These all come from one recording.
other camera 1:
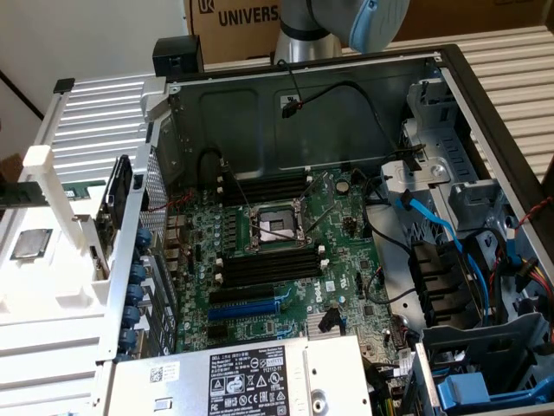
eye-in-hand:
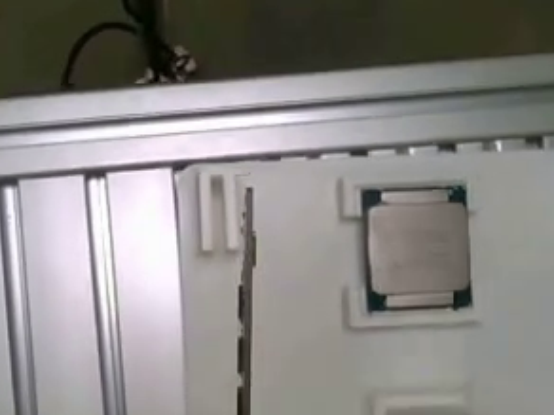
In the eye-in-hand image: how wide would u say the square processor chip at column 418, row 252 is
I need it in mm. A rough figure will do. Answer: Roughly 44 mm
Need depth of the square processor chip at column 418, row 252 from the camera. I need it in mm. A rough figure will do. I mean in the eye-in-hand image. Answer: Roughly 315 mm
